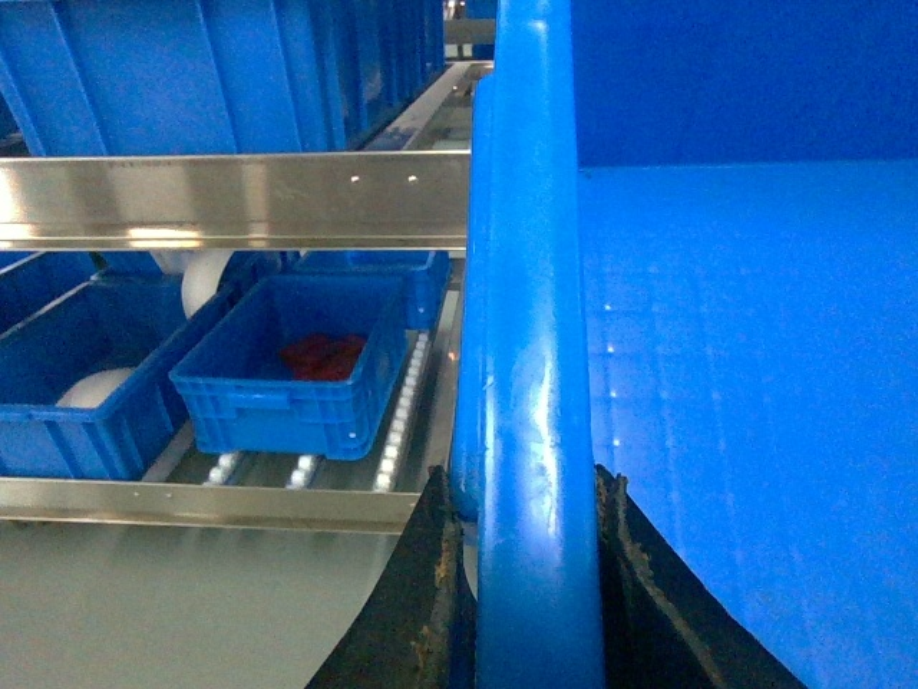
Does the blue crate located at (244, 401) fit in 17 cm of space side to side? No
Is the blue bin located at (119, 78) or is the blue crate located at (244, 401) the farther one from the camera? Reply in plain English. The blue crate is further.
